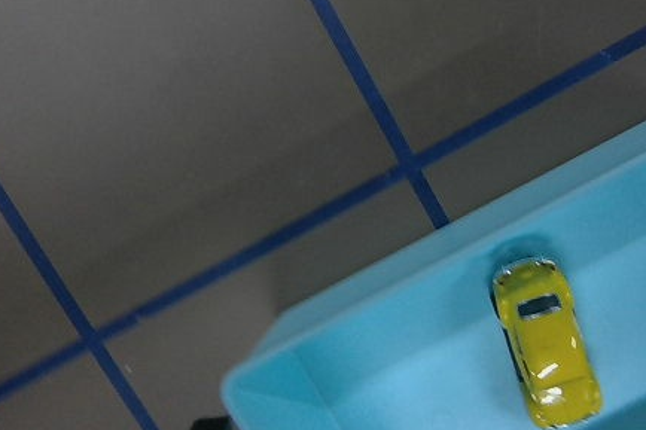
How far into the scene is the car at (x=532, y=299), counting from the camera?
41.0 centimetres
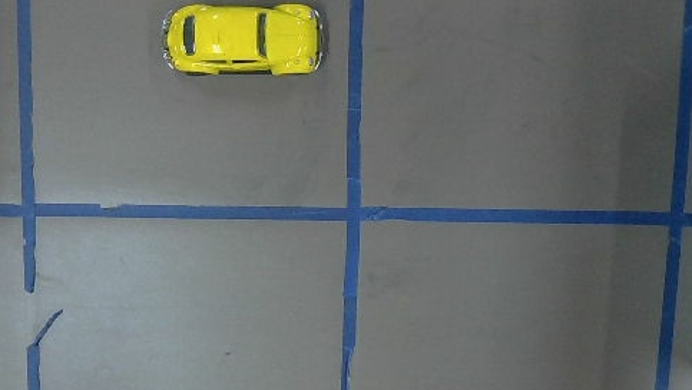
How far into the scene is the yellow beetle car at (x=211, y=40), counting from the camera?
45.2 centimetres
